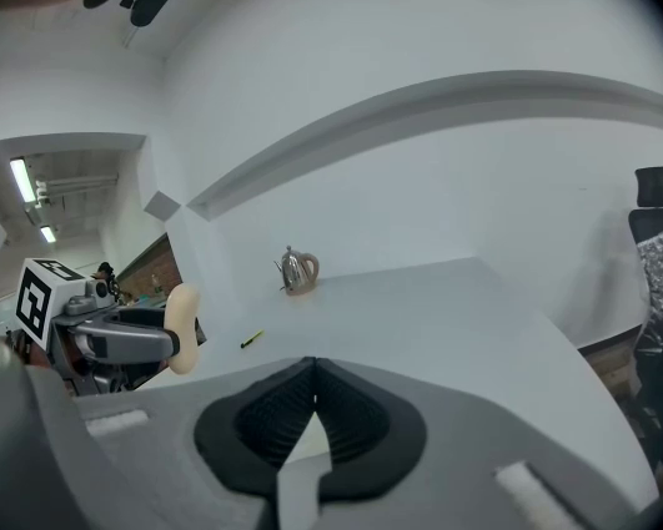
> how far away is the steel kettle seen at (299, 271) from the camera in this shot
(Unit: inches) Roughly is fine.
About 35 in.
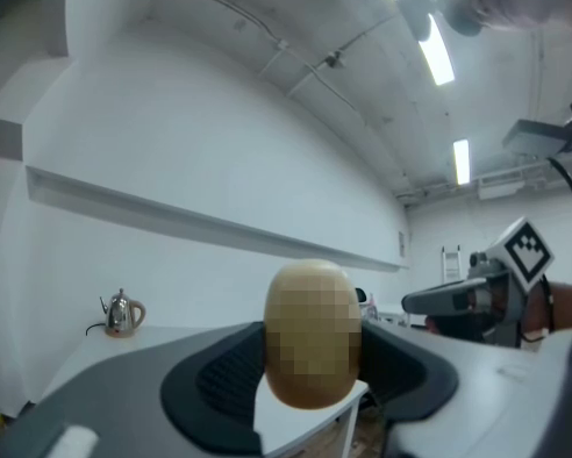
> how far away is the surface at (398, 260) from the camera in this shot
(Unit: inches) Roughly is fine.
About 113 in.
